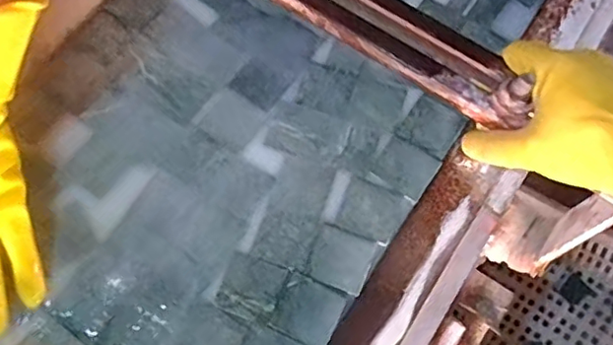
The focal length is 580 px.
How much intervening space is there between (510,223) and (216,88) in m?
0.306

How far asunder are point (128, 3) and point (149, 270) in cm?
25.5

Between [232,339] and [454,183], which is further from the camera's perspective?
[454,183]

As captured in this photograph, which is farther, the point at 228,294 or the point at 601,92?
the point at 228,294

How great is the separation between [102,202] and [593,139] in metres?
0.374

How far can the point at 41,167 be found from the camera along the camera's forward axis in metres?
0.491

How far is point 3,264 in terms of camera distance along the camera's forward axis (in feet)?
1.459

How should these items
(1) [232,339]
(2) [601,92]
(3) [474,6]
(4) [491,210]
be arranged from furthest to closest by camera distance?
(3) [474,6]
(4) [491,210]
(1) [232,339]
(2) [601,92]

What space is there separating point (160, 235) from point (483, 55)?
28.9 centimetres

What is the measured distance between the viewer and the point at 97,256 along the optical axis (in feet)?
1.555

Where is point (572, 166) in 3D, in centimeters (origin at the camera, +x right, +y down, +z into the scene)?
(16.5, -0.4, 36.4)

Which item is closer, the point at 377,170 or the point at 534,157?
the point at 534,157

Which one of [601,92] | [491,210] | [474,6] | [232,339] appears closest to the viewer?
[601,92]

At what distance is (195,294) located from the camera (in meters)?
0.467

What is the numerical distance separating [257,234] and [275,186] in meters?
0.044

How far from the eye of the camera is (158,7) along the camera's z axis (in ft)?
1.806

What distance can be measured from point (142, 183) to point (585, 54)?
0.354 meters

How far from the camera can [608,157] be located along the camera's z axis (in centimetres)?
34.7

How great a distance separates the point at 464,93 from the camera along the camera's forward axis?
0.407 meters

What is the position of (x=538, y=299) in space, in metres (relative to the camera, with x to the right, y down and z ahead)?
(0.414, 0.226, 1.043)

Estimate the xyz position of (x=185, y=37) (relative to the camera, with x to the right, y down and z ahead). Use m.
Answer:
(-0.112, -0.125, 0.540)

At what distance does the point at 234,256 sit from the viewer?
1.567ft

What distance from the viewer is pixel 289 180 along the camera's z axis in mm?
500
